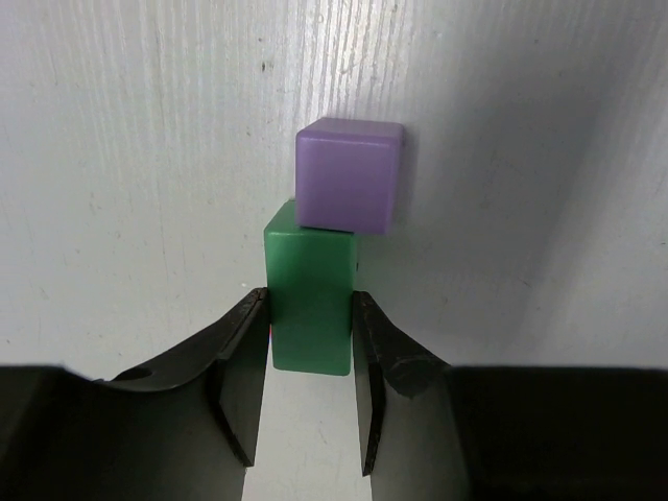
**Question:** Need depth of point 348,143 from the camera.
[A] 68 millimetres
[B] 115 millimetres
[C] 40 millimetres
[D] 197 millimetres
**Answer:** B

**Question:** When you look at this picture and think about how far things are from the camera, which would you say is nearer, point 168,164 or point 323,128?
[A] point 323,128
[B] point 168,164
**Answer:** A

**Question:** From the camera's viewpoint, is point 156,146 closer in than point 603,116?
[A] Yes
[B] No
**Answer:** B

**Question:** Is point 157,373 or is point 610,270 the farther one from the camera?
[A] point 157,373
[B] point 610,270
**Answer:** B

